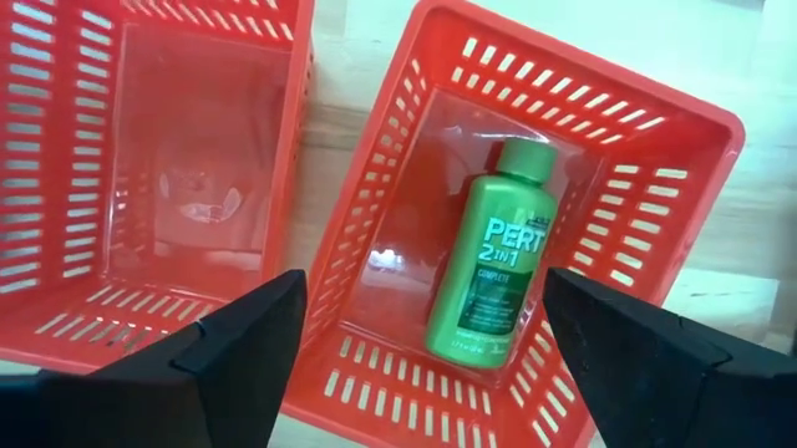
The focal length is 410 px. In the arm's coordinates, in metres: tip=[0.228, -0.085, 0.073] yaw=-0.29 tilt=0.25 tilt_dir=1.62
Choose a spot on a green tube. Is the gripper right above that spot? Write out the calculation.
Green tube: pixel (511, 210)
Going straight down, the gripper lands at: (433, 239)
Offset right in the picture ≈ 0.031 m
Offset up in the picture ≈ 0.016 m
Picture right, in the arm's axes = (cos(yaw), sin(yaw)) = (cos(-0.29), sin(-0.29)) = (0.958, -0.286)
Picture up, in the arm's axes = (-sin(yaw), cos(yaw)) = (0.286, 0.958)
Move = offset right × picture right + offset up × picture up = 0.031 × (0.958, -0.286) + 0.016 × (0.286, 0.958) = (0.034, 0.006) m
Target = tip + move = (0.228, -0.085) + (0.034, 0.006) = (0.262, -0.079) m
Distance to move = √(0.034² + 0.006²) = 0.035 m
Lined up (within 0.02 m)? 0.035 ≥ 0.02, so no
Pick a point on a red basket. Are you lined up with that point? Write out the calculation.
Red basket: pixel (153, 95)
Going straight down, the gripper lands at: (433, 239)
Offset right in the picture ≈ -0.131 m
Offset up in the picture ≈ 0.067 m
Picture right, in the arm's axes = (cos(yaw), sin(yaw)) = (cos(-0.29), sin(-0.29)) = (0.958, -0.286)
Picture up, in the arm's axes = (-sin(yaw), cos(yaw)) = (0.286, 0.958)
Move = offset right × picture right + offset up × picture up = -0.131 × (0.958, -0.286) + 0.067 × (0.286, 0.958) = (-0.106, 0.102) m
Target = tip + move = (0.228, -0.085) + (-0.106, 0.102) = (0.122, 0.017) m
Distance to move = √((-0.106)² + 0.102²) = 0.147 m
Lined up (within 0.02 m)? 0.147 ≥ 0.02, so no
